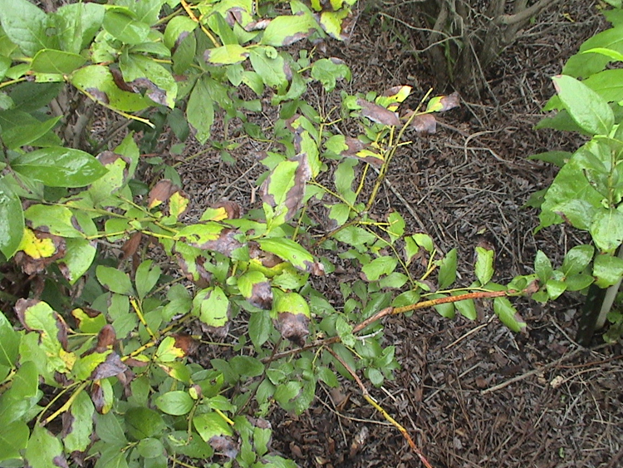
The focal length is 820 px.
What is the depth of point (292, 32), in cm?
62.0
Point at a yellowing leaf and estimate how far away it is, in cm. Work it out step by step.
Position in the image: (36, 245)
Edges: (22, 239), (55, 253)
Size in pixels = √((55 - 22)² + (253 - 239)²) = 36 px
Actual size ≈ 2.7 cm
Distance = focal length · actual size / size in pixels = 820 · 2.7 / 36 = 61.5 cm
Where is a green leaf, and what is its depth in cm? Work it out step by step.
Position in the image: (59, 167)
Edges: (12, 163), (105, 170)
Size in pixels = √((105 - 12)² + (170 - 163)²) = 93 px
Actual size ≈ 6.6 cm
Distance = focal length · actual size / size in pixels = 820 · 6.6 / 93 = 58.2 cm
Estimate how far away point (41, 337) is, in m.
0.613
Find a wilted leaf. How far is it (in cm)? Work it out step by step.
Position in the image: (286, 188)
Edges: (273, 222), (301, 154)
Size in pixels = √((301 - 273)² + (222 - 154)²) = 74 px
Actual size ≈ 5.5 cm
Distance = focal length · actual size / size in pixels = 820 · 5.5 / 74 = 60.9 cm
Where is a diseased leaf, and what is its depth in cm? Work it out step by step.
Position in the image: (107, 89)
Edges: (74, 72), (145, 108)
Size in pixels = √((145 - 74)² + (108 - 72)²) = 80 px
Actual size ≈ 5.6 cm
Distance = focal length · actual size / size in pixels = 820 · 5.6 / 80 = 57.4 cm
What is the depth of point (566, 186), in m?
0.692
